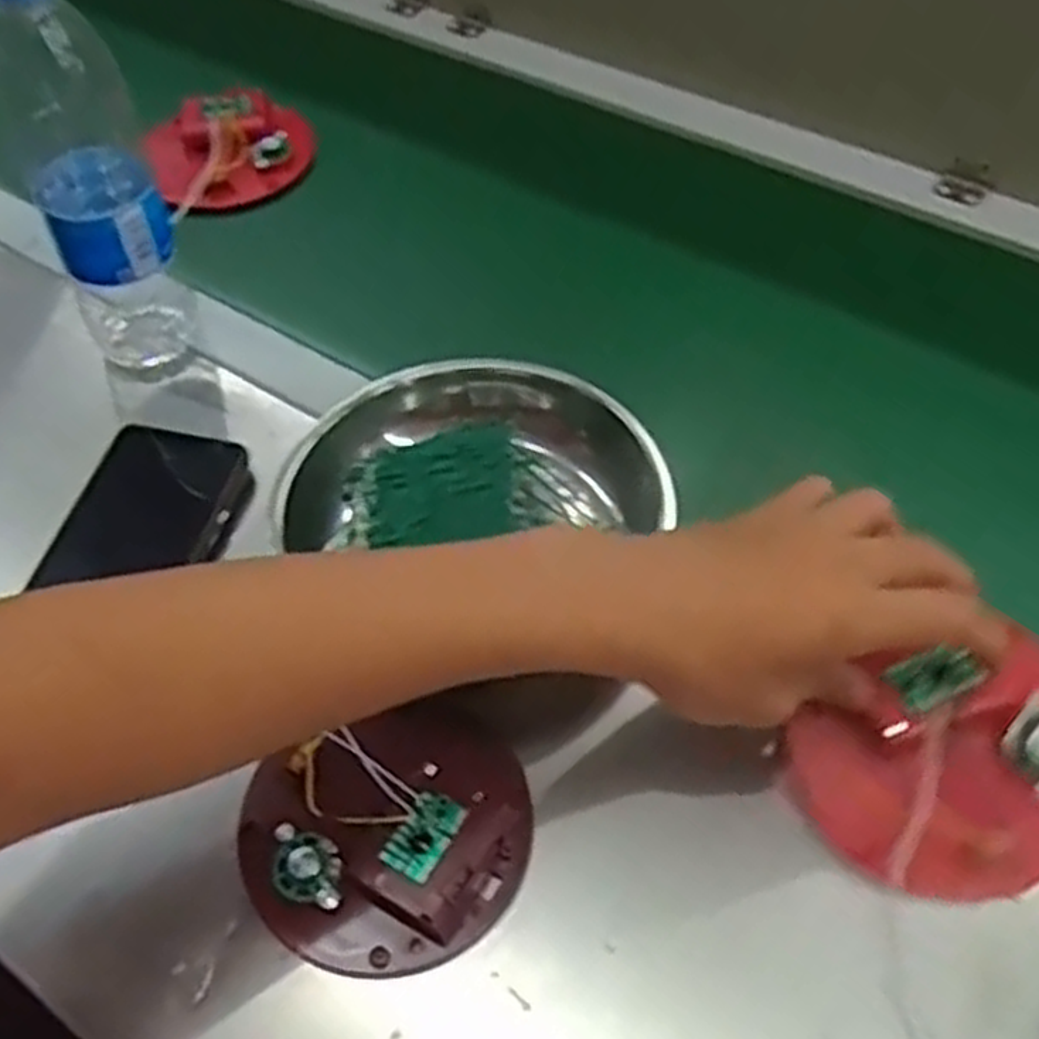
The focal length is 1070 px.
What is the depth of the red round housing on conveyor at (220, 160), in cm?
72.9
